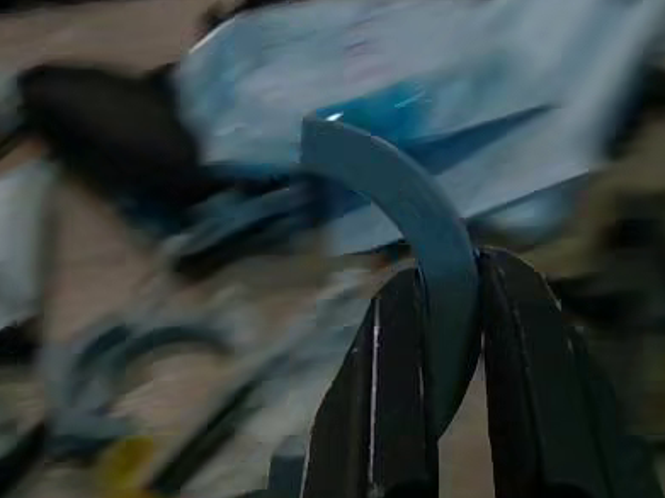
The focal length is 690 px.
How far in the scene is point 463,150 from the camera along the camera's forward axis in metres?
0.358

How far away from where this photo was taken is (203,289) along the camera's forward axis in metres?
0.326

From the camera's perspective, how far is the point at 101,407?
27.9 centimetres

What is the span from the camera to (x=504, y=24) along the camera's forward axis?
0.381 m

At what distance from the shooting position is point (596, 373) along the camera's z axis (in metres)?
0.078

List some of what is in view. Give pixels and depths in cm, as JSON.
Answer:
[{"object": "curved blue-grey plastic strip", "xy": [402, 208], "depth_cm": 10.0}]

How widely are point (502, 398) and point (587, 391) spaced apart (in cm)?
1.1

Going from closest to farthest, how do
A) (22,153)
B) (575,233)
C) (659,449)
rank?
(659,449), (575,233), (22,153)

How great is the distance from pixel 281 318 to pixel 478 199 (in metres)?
0.115

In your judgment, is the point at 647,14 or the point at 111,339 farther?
the point at 647,14

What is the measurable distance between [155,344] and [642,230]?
0.225 metres

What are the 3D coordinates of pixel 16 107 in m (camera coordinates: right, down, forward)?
(-0.190, -0.086, 0.437)

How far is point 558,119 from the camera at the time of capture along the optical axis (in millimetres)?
356

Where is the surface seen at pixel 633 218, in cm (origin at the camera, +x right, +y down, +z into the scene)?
(14.8, -1.5, 33.4)

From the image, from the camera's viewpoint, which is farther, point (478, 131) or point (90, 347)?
point (478, 131)

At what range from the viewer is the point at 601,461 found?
0.226 ft

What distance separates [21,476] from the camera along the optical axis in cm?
26.4

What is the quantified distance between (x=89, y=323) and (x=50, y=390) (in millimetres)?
48
